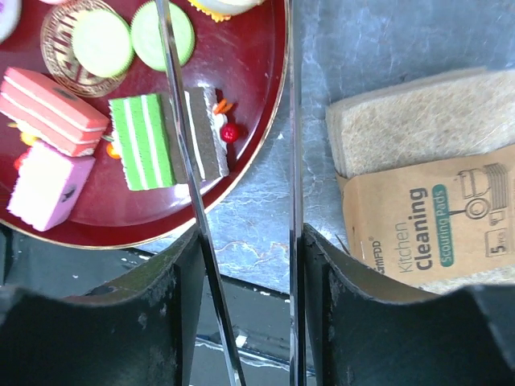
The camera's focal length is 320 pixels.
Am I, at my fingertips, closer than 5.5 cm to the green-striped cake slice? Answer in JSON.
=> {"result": false}
